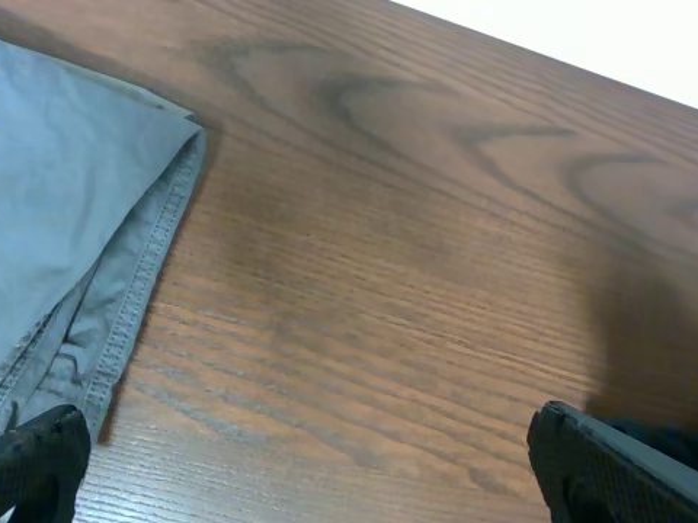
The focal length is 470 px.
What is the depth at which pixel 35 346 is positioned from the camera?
0.226 meters

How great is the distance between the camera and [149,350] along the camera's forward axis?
0.279m

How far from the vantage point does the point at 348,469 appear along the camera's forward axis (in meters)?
0.297

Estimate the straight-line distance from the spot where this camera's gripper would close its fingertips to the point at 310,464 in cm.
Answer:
21.8

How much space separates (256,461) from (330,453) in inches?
1.84

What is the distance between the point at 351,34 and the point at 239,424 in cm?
29.8

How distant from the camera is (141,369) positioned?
0.276m

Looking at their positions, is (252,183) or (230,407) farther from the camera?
(252,183)

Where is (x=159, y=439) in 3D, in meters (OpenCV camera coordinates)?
(-0.113, 0.106, 0.271)

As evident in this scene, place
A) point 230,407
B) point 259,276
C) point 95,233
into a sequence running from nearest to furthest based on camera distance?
point 95,233, point 230,407, point 259,276

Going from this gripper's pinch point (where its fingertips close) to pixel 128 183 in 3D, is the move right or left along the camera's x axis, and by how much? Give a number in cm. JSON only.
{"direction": "left", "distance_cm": 10.7}

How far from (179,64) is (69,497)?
0.310 meters

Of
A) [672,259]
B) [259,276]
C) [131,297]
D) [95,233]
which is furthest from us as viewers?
[672,259]

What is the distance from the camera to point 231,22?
0.343 meters

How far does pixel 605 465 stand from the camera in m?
0.076

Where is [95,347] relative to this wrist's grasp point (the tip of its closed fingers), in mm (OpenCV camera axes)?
(-129, 13, 150)

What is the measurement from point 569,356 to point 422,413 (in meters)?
0.122

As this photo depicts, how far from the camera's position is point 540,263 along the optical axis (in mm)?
368

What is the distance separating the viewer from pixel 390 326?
1.068ft

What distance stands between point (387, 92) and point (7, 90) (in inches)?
9.84

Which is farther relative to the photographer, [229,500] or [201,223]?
[201,223]

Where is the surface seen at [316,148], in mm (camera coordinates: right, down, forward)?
(-24, -81, 339)

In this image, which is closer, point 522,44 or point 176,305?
point 176,305

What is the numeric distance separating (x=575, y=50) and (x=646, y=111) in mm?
87

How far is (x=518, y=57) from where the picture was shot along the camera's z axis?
40.6cm

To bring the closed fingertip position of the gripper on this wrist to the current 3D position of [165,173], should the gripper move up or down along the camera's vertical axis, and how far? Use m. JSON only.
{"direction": "up", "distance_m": 0.086}

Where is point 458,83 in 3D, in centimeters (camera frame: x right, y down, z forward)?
(8.6, -14.2, 38.4)
